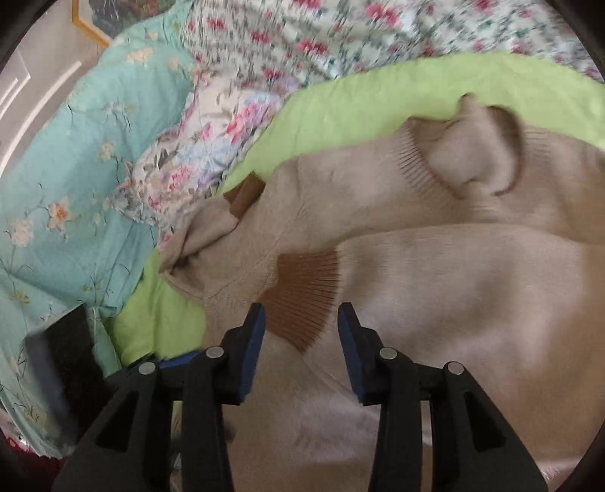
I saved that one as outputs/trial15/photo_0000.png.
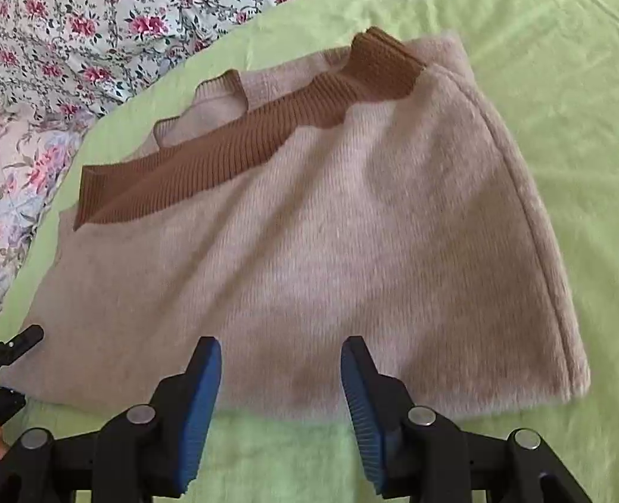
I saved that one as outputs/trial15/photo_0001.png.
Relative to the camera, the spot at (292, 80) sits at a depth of 30.7cm.
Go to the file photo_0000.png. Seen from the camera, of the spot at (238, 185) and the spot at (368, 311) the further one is the spot at (238, 185).
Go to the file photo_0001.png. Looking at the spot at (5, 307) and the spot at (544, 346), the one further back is the spot at (5, 307).
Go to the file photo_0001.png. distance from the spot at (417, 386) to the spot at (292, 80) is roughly 27.7cm
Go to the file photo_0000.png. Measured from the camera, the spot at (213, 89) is 39.2cm away.
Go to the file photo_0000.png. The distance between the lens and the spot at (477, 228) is 10.8cm.
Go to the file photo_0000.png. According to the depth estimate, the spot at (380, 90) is 23.0cm from the camera.
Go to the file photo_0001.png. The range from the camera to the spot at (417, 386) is 12.9cm.
